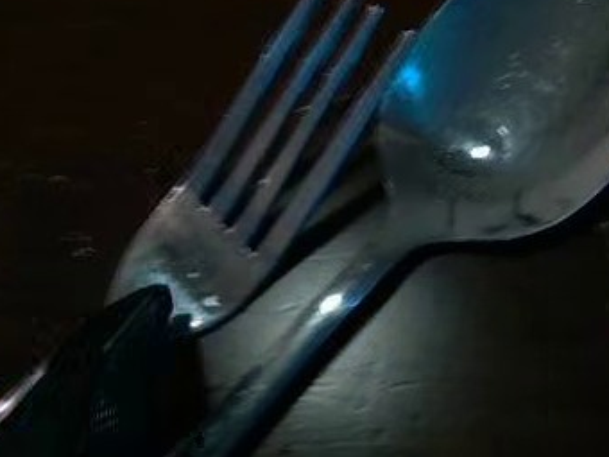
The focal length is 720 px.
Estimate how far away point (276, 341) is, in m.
0.10
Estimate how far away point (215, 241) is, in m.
0.11
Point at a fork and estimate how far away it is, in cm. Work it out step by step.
Pixel: (214, 241)
Endpoints: (213, 132), (316, 204)
Apparent size = sqrt((316 - 213)^2 + (204 - 132)^2) = 126 px
True size ≈ 2.0 cm
Depth = focal length * true size / apparent size = 720 * 2.0 / 126 = 11.4 cm
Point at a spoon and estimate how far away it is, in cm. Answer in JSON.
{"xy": [523, 95], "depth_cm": 10.7}
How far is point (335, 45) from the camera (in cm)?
12.0
